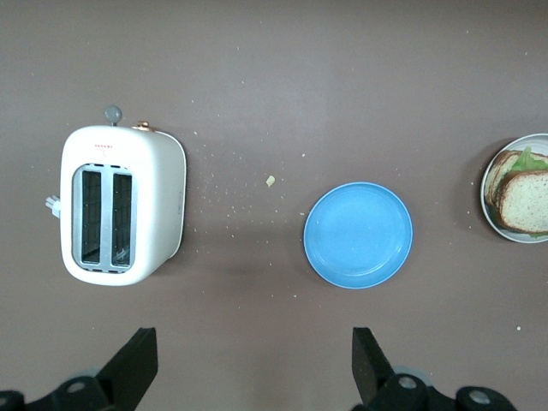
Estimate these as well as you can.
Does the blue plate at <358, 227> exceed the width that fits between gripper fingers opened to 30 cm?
no
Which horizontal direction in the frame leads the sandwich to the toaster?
left
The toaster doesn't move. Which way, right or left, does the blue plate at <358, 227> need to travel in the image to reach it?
left
